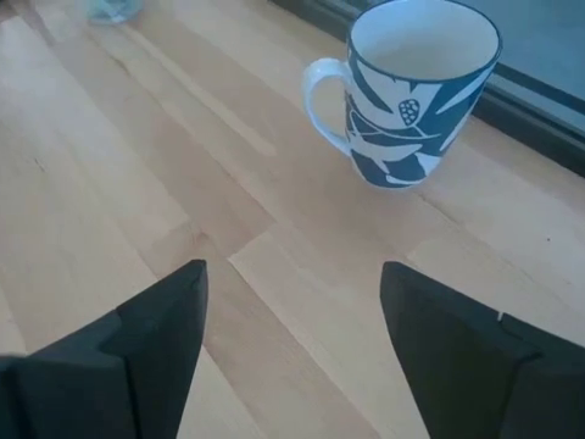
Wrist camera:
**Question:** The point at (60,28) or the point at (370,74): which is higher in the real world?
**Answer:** the point at (370,74)

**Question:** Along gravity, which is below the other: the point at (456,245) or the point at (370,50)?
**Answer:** the point at (456,245)

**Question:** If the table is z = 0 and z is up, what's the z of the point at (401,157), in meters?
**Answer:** 0.044 metres

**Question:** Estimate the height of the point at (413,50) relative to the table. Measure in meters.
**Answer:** 0.080 metres

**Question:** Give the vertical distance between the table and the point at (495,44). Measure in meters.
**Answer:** 0.109 metres

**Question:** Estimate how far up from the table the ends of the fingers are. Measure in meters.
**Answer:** 0.146 metres

